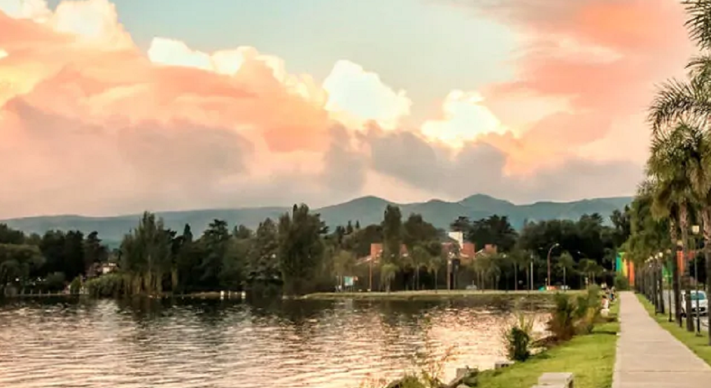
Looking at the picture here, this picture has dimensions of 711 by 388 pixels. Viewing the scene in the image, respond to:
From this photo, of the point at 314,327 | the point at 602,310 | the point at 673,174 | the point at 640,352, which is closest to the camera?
the point at 640,352

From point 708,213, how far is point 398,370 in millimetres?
13300

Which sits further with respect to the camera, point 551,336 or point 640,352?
point 551,336

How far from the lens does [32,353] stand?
57764 millimetres

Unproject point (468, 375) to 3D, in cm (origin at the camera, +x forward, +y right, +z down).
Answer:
(3106, 336, 537)

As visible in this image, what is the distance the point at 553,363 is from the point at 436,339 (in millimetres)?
29755

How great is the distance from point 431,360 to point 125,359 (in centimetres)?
2268

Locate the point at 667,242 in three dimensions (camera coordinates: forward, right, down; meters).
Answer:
(72.72, 21.99, 3.44)

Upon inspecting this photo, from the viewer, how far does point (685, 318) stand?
2081 inches

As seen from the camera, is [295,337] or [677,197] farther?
[295,337]

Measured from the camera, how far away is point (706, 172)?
31936 millimetres

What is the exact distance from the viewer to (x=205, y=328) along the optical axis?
81000mm

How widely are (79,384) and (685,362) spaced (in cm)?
2362

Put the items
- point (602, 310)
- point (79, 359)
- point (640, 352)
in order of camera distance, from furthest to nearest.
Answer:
1. point (602, 310)
2. point (79, 359)
3. point (640, 352)

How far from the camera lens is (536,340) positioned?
144 ft

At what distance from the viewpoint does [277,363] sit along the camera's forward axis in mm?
47599

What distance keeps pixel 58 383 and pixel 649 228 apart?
43.0m

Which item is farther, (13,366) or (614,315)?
(614,315)

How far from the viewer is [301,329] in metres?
77.8

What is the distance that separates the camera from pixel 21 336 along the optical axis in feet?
244

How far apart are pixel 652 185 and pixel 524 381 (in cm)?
2957

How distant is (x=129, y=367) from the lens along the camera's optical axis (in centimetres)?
4753

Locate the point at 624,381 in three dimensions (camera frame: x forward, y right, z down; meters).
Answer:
(22.00, 5.69, 3.98)
